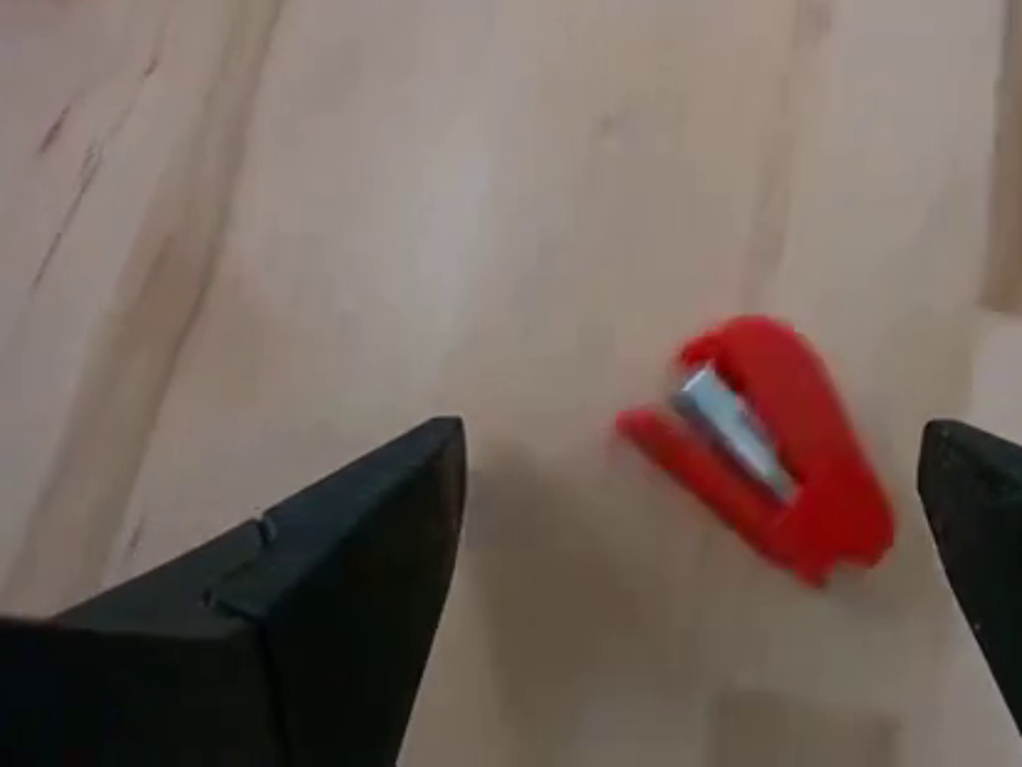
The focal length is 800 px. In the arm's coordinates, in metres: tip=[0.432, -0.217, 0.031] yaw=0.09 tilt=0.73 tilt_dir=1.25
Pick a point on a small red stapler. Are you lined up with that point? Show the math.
Small red stapler: at (763, 449)
Where the gripper would land if it went straight down: (668, 478)
Error right in the image ≈ 0.011 m
Error up in the image ≈ 0.004 m
Image right, in the arm's axes = (cos(yaw), sin(yaw)) = (cos(0.09), sin(0.09)) = (0.996, 0.090)
Image up, in the arm's axes = (-sin(yaw), cos(yaw)) = (-0.090, 0.996)
Move = error right × image right + error up × image up = 0.011 × (0.996, 0.090) + 0.004 × (-0.090, 0.996) = (0.011, 0.005) m
Goal = tip + move = (0.432, -0.217) + (0.011, 0.005) = (0.443, -0.212) m
Length of the move = √(0.011² + 0.005²) = 0.012 m
Lined up (within 0.02 m)? 0.012 < 0.02, so yes
